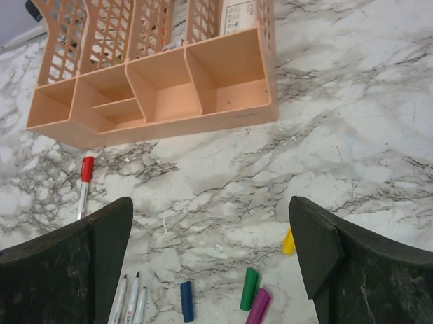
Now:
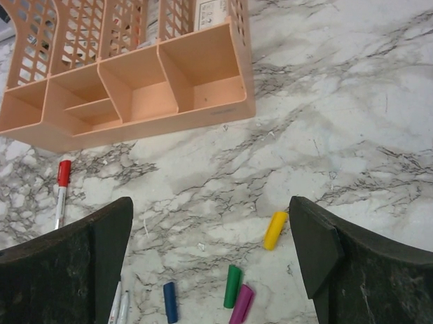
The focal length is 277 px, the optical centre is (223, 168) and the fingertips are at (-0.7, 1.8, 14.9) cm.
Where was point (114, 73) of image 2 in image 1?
[141, 73]
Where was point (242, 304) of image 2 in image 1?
[259, 307]
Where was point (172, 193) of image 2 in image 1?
[192, 193]
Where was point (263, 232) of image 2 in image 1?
[282, 236]
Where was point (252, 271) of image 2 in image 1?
[270, 275]
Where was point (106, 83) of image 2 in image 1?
[133, 83]
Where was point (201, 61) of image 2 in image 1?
[226, 64]
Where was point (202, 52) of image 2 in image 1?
[228, 55]
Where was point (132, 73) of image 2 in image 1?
[157, 74]
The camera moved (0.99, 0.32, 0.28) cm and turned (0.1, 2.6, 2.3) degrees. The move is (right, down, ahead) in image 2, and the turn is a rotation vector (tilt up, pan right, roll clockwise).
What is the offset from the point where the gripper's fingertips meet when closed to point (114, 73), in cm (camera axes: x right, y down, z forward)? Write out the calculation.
In image 1: (141, 73)
Lens distortion: small
With the camera's turn undone = (141, 73) rotated by (-0.1, -2.6, -2.3) degrees = (123, 76)
Shift in x = 123 − 114 = 9 px, too small to triangulate
Estimated depth ≈ 33.3 cm
Right of the camera ≈ -13.2 cm
Down from the camera ≈ -11.6 cm
Offset = (right, down, depth) − fingertips = (-13.2, -11.6, 33.3) − (-0.7, 1.8, 14.9) = (-12.5, -13.4, 18.4) cm
Between the fingers? no
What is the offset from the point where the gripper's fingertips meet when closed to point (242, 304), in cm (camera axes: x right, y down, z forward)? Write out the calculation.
In image 1: (259, 307)
Lens distortion: small
With the camera's turn undone = (259, 307) rotated by (-0.1, -2.6, -2.3) degrees = (252, 306)
Shift in x = 252 − 242 = 10 px
Pixels from centre = 252 − 223 = 29 px
Depth = (focal length × move right − pixels from centre × move ahead) ÷ shift = (277 × 0.99 − 29 × 0.28) ÷ 10 = (274.23 − 8.12) ÷ 10 = 266.11 ÷ 10 = 26.6 cm
Right of the camera = (x − centre x) × depth ÷ focal length = (242 − 223) × 26.6 ÷ 277 = 1.8 cm
Down from the camera = (y − centre y) × depth ÷ focal length = (304 − 168) × 26.6 ÷ 277 = 13.1 cm
Offset = (right, down, depth) − fingertips = (1.8, 13.1, 26.6) − (-0.7, 1.8, 14.9) = (2.5, 11.3, 11.7) cm
Between the fingers? no
